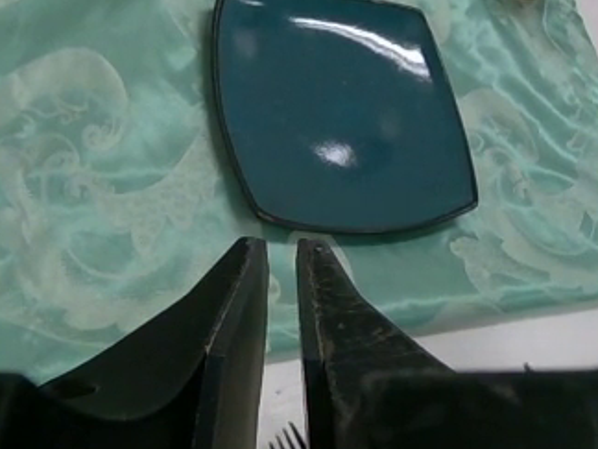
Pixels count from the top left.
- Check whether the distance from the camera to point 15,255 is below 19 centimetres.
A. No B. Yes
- A.
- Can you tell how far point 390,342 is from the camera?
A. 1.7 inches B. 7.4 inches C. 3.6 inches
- C.
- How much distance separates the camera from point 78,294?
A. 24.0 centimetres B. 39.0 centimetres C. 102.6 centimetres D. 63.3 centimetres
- B.
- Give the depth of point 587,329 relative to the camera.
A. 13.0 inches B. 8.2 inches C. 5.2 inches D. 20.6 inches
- D.
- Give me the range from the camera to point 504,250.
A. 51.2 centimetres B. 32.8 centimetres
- A.
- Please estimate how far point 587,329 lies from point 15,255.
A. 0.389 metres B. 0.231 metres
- A.
